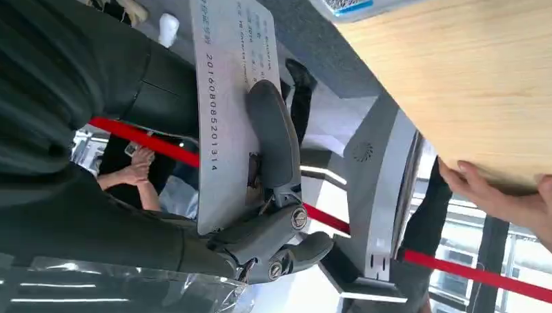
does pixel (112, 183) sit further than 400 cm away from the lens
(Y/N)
N
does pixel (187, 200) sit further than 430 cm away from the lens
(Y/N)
N
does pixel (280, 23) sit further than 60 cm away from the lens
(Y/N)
Y
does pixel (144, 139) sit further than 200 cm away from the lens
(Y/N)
N
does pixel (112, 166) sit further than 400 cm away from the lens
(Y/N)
N
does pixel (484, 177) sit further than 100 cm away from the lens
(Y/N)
N
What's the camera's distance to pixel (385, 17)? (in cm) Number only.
19
